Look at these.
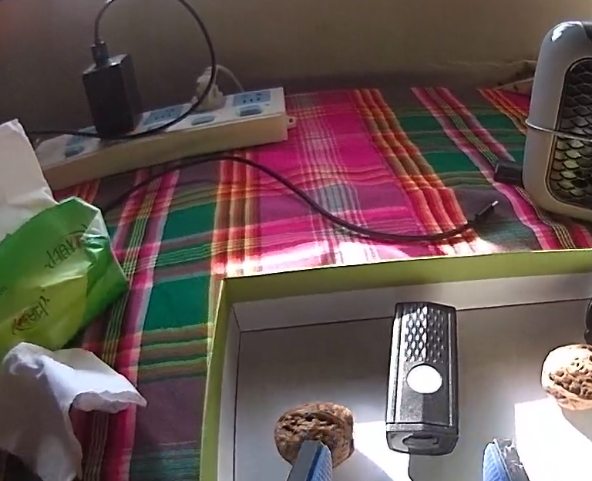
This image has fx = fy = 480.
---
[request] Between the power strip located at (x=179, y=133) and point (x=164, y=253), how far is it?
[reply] The segment joining point (x=164, y=253) and the power strip located at (x=179, y=133) has a length of 137 millimetres.
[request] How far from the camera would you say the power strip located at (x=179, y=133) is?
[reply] The camera is separated from the power strip located at (x=179, y=133) by 385 millimetres.
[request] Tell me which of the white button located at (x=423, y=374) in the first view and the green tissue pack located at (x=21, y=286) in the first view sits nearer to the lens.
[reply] Of the two, the white button located at (x=423, y=374) in the first view and the green tissue pack located at (x=21, y=286) in the first view, the one nearest the camera is the white button.
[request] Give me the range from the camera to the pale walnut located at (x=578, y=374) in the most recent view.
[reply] In camera coordinates, the pale walnut located at (x=578, y=374) in the most recent view has a depth of 155 millimetres.
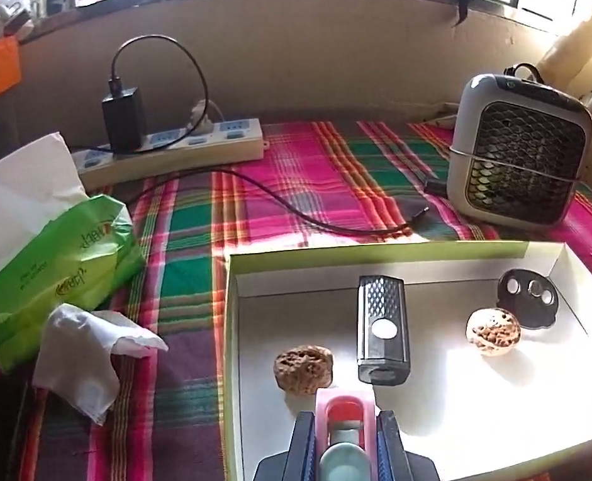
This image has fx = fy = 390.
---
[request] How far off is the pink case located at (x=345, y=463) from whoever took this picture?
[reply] In camera coordinates, the pink case located at (x=345, y=463) has a depth of 87 millimetres.
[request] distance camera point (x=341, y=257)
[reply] From the lens, point (x=341, y=257) is about 230 millimetres away.
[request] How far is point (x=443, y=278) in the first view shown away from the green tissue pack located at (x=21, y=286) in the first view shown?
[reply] Taking depth into account, point (x=443, y=278) in the first view shown and the green tissue pack located at (x=21, y=286) in the first view shown are 216 millimetres apart.
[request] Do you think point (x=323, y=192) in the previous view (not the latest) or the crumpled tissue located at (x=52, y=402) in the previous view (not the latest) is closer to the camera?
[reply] When point (x=323, y=192) in the previous view (not the latest) and the crumpled tissue located at (x=52, y=402) in the previous view (not the latest) are compared by distance to the camera, the closer is the crumpled tissue located at (x=52, y=402) in the previous view (not the latest).
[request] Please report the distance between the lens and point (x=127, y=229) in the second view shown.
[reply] The camera is separated from point (x=127, y=229) in the second view shown by 247 millimetres.
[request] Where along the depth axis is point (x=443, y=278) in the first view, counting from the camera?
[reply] Point (x=443, y=278) in the first view appears at a camera distance of 208 millimetres.
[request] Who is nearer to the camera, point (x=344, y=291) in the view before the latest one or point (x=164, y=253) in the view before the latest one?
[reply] Weighing point (x=344, y=291) in the view before the latest one against point (x=164, y=253) in the view before the latest one for camera distance, the nearer is point (x=344, y=291) in the view before the latest one.
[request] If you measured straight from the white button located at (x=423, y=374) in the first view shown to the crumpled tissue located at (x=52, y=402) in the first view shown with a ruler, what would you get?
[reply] The estimated distance from the crumpled tissue located at (x=52, y=402) in the first view shown to the white button located at (x=423, y=374) in the first view shown is 151 millimetres.
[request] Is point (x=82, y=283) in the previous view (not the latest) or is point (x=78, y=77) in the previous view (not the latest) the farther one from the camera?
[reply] Checking point (x=82, y=283) in the previous view (not the latest) against point (x=78, y=77) in the previous view (not the latest), the farther from the camera turns out to be point (x=78, y=77) in the previous view (not the latest).
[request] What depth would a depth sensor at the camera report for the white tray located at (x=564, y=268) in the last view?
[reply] In camera coordinates, the white tray located at (x=564, y=268) in the last view has a depth of 238 millimetres.
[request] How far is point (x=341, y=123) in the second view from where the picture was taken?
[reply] The camera depth at point (x=341, y=123) in the second view is 519 millimetres.
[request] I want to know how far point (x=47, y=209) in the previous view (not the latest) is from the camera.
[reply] Relative to the camera, point (x=47, y=209) in the previous view (not the latest) sits at a depth of 252 millimetres.
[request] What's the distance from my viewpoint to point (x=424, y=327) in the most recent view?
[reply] Point (x=424, y=327) in the most recent view appears at a camera distance of 218 millimetres.
